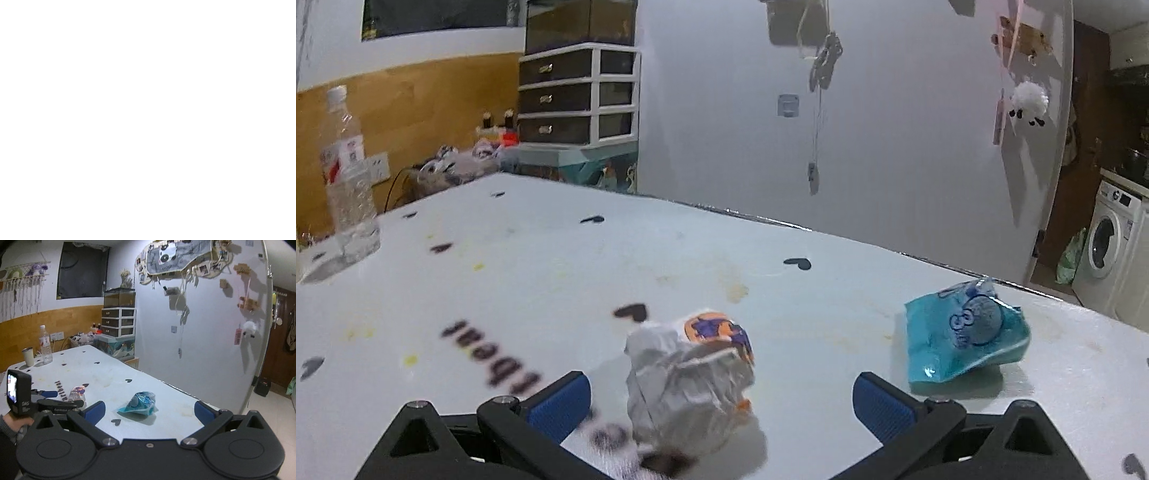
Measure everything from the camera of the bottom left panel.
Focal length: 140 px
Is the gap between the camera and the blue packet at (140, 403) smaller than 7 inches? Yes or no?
No

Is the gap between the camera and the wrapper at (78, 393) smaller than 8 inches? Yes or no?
No

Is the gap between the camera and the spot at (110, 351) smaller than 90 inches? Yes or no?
Yes

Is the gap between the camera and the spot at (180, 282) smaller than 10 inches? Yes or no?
No

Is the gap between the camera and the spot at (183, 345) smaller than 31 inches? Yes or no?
No

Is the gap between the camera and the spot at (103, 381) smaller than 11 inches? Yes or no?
No

